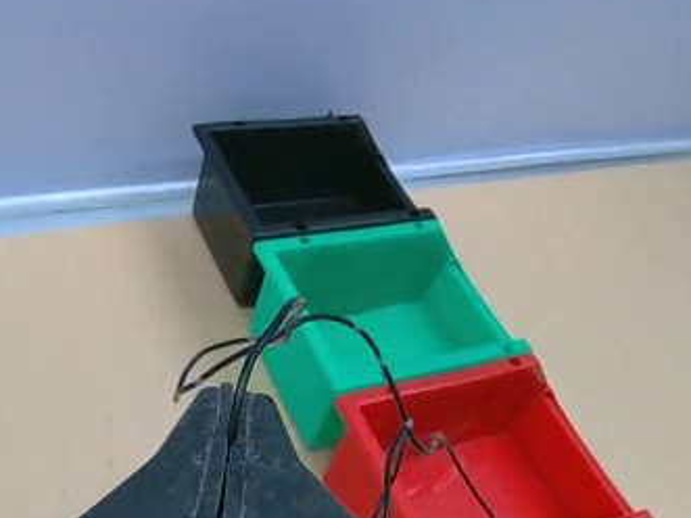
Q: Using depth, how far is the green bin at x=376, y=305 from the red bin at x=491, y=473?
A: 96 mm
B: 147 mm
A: B
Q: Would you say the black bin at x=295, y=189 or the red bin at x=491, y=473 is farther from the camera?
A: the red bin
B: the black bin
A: B
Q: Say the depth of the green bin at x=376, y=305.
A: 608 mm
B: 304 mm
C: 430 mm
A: A
